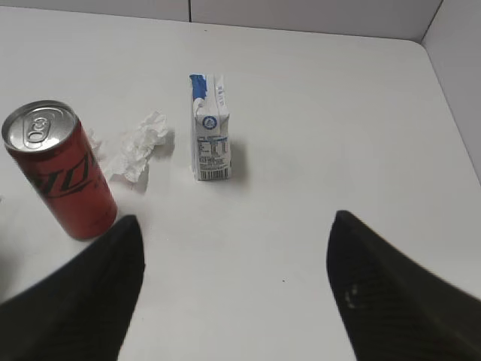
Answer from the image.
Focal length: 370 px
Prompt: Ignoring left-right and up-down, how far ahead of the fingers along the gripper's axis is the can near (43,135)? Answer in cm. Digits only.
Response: 16.1

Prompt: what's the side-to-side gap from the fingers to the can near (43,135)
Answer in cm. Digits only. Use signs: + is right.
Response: -13.9

